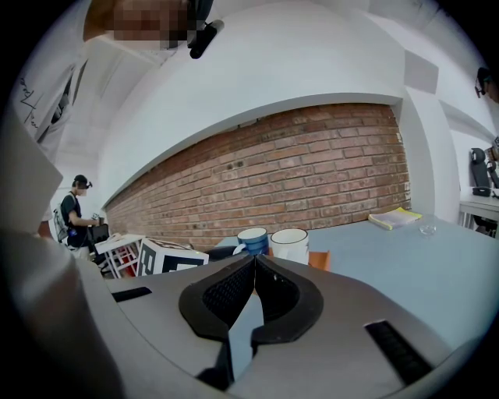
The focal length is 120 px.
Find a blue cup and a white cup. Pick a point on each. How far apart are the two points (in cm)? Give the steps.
Blue cup: at (253, 240), depth: about 26.8 cm
White cup: at (295, 245), depth: about 20.3 cm
Offset across the image: about 7.7 cm
Depth offset = 26.8 - 20.3 = 6.5 cm
Straight-line distance = sqrt(offset across the image^2 + depth offset^2) = sqrt(7.7^2 + 6.5^2) = 10.1 cm
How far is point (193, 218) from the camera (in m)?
0.832
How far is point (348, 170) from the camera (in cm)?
52.2
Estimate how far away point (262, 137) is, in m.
0.631
